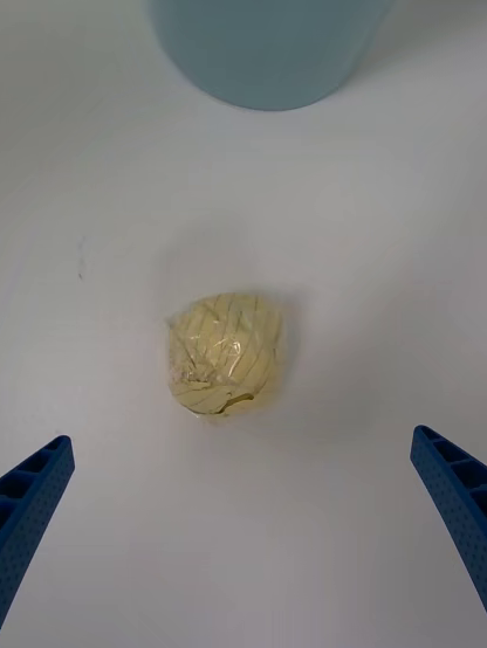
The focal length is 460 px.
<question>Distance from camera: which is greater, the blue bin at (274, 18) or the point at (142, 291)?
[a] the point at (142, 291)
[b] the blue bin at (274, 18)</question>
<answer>[a]</answer>
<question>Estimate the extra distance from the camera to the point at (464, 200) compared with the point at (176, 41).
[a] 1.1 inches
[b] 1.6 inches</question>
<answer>[b]</answer>
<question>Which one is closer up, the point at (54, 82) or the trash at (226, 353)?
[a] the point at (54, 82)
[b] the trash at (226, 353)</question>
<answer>[b]</answer>
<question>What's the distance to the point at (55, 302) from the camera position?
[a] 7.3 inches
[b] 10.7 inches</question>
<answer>[b]</answer>
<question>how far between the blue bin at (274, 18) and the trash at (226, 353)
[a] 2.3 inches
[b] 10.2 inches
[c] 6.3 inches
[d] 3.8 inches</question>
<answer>[c]</answer>
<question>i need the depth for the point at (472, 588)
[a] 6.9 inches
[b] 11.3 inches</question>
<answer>[b]</answer>
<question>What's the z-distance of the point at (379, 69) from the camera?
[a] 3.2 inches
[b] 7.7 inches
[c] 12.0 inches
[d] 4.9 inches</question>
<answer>[c]</answer>
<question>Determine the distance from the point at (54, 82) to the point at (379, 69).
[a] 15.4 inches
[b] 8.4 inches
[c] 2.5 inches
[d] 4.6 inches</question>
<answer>[b]</answer>
